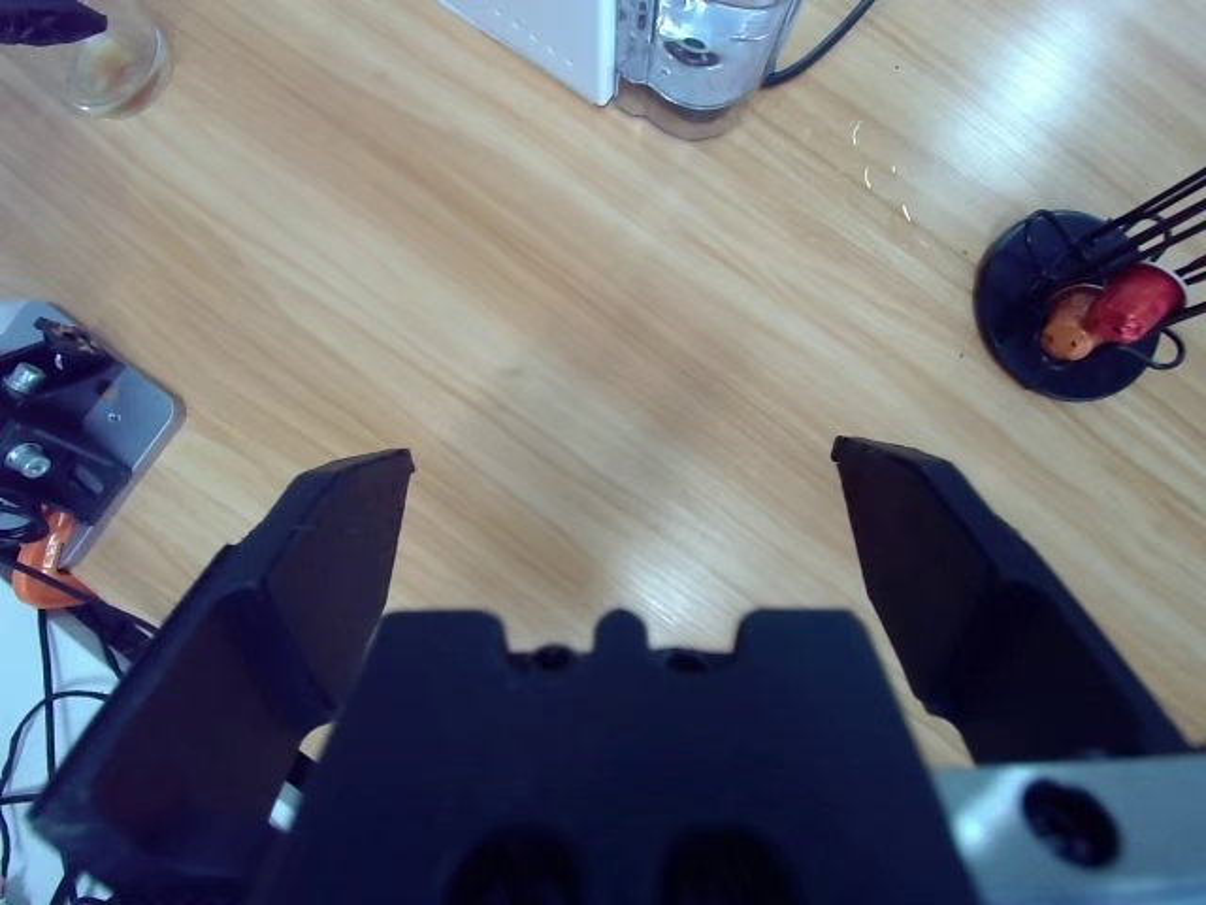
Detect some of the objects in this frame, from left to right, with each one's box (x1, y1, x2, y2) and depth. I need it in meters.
clear glass cup: [0, 0, 171, 119]; 0.313 m
white coffee machine: [441, 0, 803, 140]; 0.273 m

